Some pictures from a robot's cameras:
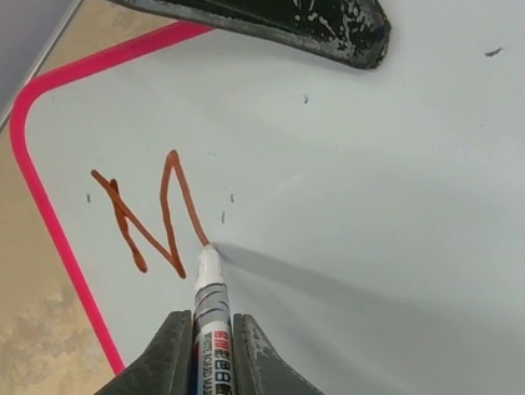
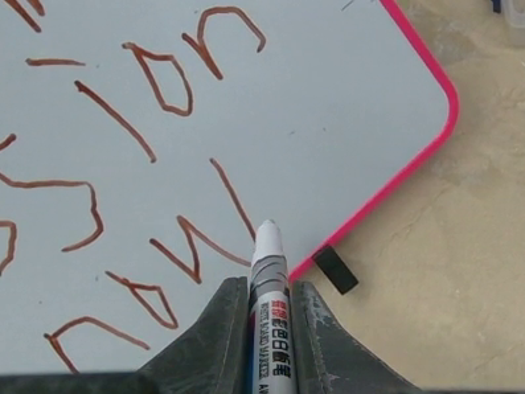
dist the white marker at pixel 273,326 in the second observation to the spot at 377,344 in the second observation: 250 mm
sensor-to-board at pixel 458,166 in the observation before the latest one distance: 159 mm
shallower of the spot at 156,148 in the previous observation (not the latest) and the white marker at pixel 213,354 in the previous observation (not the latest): the white marker at pixel 213,354 in the previous observation (not the latest)
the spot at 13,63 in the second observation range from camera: 279 mm
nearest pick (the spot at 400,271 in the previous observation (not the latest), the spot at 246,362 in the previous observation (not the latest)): the spot at 246,362 in the previous observation (not the latest)
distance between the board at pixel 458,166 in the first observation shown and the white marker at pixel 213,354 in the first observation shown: 89 mm
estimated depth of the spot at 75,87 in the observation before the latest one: 181 mm
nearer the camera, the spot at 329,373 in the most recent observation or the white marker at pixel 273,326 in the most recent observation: the spot at 329,373 in the most recent observation
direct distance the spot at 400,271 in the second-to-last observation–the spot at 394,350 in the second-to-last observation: 30 mm
